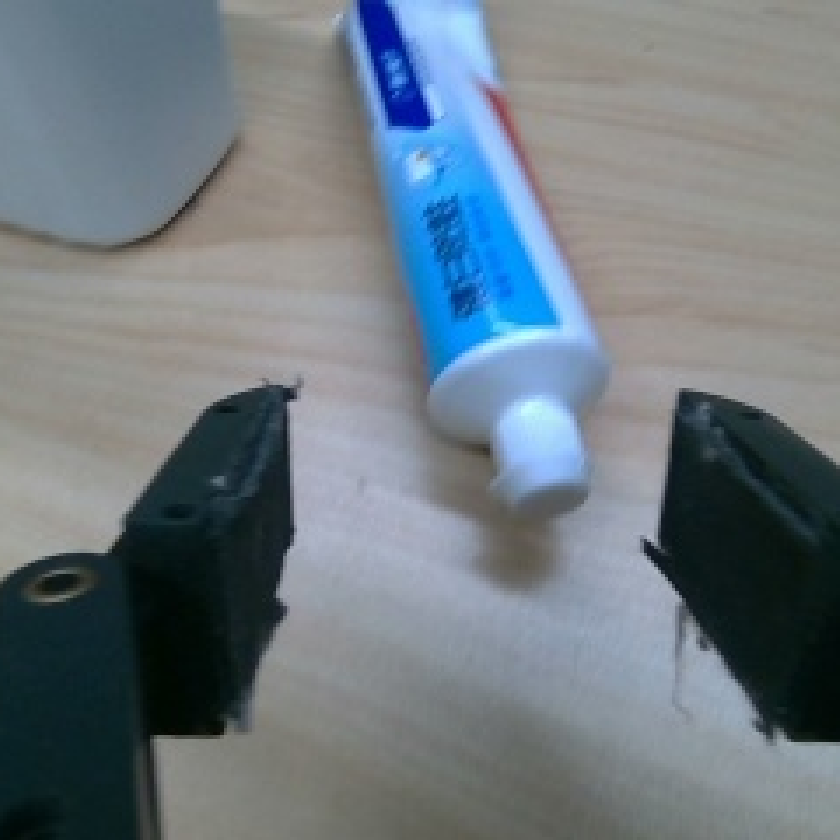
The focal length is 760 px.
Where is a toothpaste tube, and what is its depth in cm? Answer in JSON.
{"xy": [470, 246], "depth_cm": 15.2}
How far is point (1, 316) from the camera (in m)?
0.189
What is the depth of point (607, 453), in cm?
17.1
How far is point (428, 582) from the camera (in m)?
0.153
